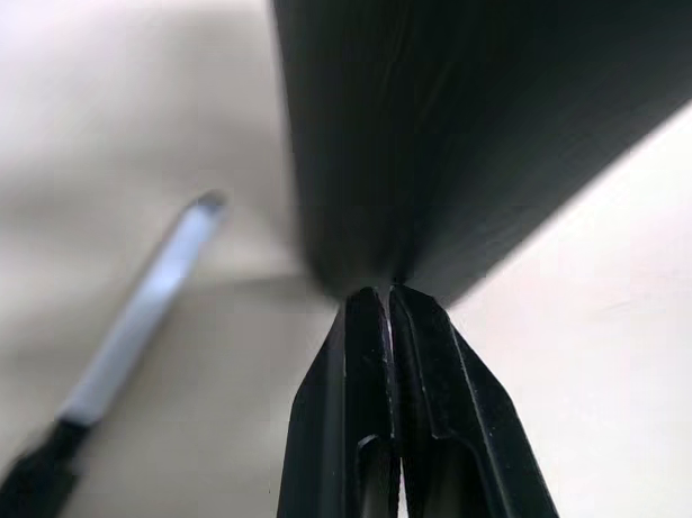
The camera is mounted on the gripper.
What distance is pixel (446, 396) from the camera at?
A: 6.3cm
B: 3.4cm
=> A
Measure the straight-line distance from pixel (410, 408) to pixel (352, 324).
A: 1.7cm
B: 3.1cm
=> A
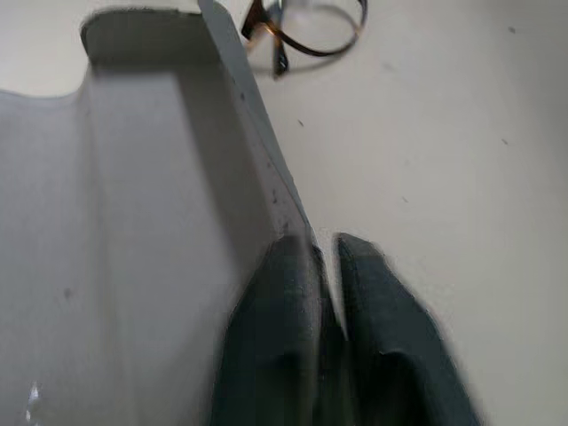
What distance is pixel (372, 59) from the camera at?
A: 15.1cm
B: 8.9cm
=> A
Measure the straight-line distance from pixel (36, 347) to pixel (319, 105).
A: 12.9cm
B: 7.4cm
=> A
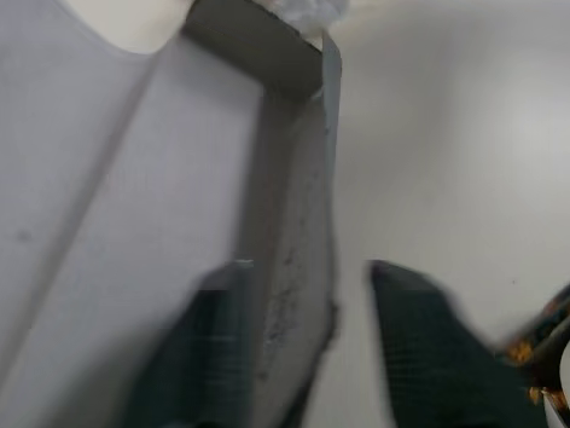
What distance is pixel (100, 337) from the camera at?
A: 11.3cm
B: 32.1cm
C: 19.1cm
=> A
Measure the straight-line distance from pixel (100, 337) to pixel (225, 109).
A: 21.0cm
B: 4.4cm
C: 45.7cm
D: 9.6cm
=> D
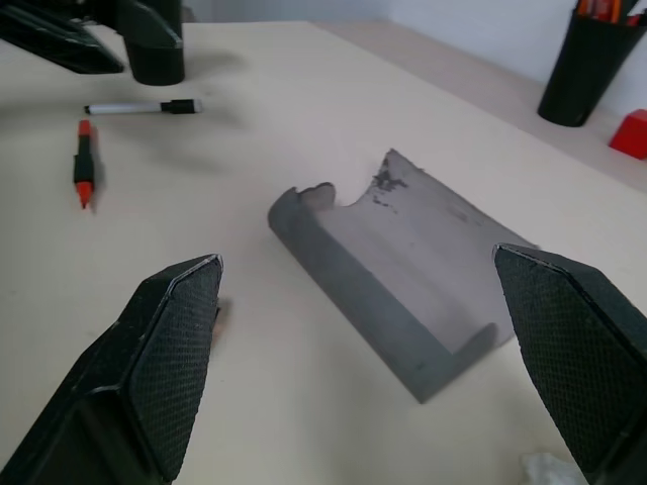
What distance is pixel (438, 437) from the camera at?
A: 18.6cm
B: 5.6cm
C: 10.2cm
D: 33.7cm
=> A
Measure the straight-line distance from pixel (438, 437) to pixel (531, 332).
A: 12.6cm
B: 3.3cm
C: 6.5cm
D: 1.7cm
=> A
